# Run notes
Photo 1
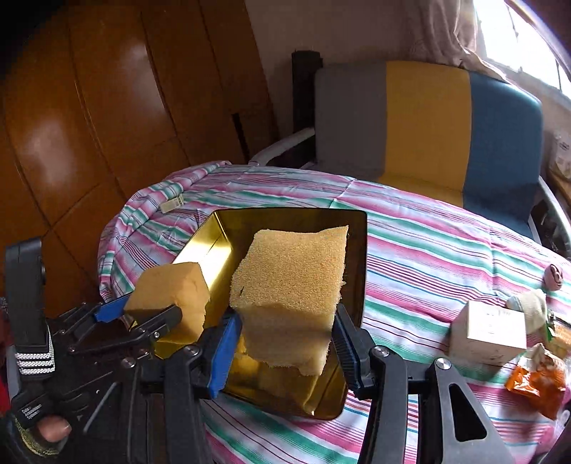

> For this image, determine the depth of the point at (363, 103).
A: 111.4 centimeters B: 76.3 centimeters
B
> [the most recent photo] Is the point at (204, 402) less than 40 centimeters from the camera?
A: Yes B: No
A
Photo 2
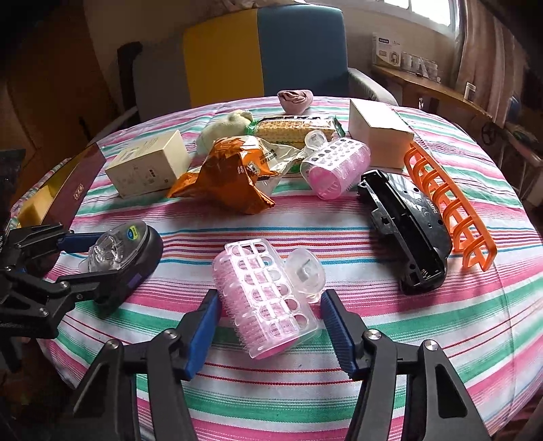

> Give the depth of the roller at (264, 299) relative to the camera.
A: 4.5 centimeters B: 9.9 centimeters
B
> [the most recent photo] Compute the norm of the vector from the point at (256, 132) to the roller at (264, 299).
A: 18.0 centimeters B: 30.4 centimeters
A
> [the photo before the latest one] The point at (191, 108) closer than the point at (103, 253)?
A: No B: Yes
A
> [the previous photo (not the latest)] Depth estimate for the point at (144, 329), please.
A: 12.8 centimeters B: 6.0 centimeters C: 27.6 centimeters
A
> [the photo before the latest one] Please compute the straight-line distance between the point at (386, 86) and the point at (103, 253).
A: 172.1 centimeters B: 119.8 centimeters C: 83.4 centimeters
B
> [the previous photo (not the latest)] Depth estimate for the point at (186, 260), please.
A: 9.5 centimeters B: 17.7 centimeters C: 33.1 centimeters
C
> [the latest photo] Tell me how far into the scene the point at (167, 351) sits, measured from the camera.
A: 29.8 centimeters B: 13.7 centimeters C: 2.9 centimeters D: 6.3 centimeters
D
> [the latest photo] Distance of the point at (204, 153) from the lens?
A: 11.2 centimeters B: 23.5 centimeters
B
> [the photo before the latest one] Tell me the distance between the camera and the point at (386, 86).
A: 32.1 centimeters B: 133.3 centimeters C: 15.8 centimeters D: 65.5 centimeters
D
